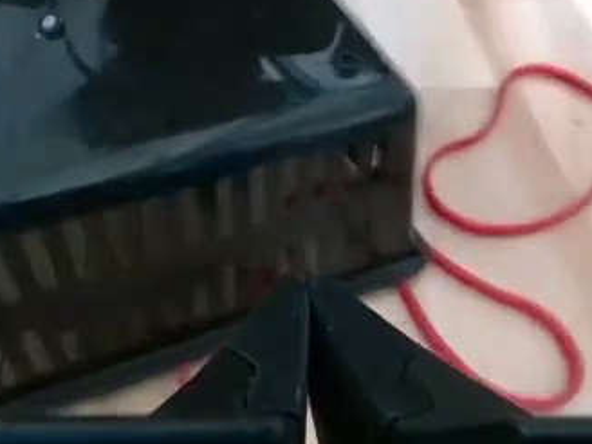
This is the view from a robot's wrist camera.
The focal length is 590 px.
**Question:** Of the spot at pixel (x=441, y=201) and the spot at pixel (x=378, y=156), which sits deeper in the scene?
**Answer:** spot at pixel (x=441, y=201)

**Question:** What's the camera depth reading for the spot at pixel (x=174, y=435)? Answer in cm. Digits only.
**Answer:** 3.5

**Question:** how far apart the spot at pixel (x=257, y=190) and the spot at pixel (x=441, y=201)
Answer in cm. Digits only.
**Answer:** 7.4

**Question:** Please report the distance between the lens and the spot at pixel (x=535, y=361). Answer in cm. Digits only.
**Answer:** 14.7

